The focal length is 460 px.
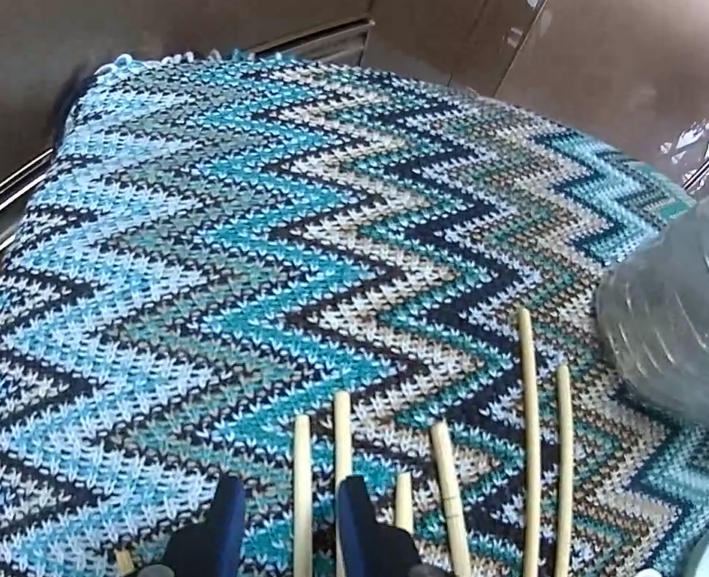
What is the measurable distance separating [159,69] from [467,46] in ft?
1.938

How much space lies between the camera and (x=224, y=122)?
21.3 centimetres

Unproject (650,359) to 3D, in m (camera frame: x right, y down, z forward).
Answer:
(0.135, 0.025, 0.175)

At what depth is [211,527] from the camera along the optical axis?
0.088m

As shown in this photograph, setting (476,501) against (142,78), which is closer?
(476,501)

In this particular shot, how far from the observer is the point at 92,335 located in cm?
14.6

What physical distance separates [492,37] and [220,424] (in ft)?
2.645

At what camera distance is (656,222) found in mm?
265

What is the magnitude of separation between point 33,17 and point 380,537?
0.261 m

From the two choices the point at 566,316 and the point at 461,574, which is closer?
the point at 461,574

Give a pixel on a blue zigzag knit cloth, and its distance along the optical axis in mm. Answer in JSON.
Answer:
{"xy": [224, 239], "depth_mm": 178}

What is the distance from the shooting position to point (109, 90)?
0.208m

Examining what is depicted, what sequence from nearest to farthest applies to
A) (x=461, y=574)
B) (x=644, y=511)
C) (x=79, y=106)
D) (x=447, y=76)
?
(x=461, y=574)
(x=644, y=511)
(x=79, y=106)
(x=447, y=76)

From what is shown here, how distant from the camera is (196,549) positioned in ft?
0.263

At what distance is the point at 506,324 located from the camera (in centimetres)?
18.9

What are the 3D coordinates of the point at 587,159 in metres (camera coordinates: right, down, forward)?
(0.155, -0.090, 0.270)

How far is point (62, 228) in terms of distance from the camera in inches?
6.49

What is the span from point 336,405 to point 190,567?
0.277 feet
